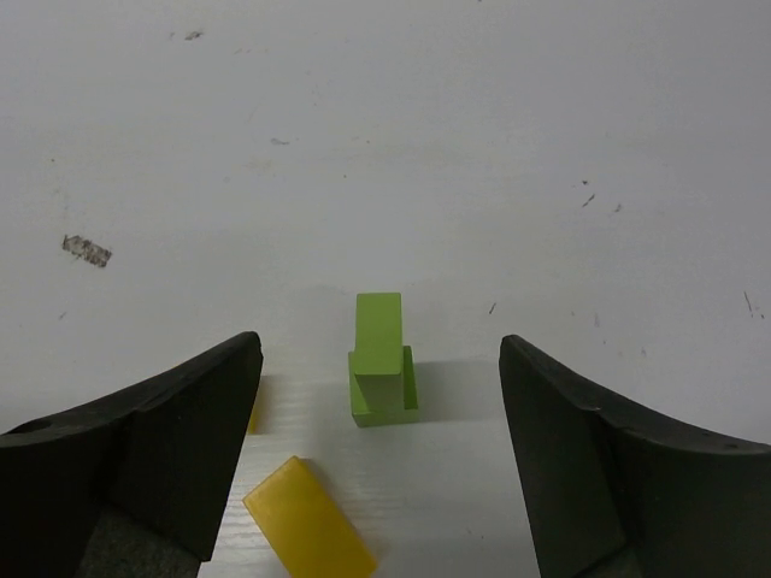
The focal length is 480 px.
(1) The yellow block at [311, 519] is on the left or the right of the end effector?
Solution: Left.
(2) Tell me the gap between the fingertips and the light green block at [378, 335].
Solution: Approximately 16 mm.
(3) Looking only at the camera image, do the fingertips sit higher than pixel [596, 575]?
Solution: Yes.
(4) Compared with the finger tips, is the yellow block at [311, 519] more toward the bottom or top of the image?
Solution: Bottom.
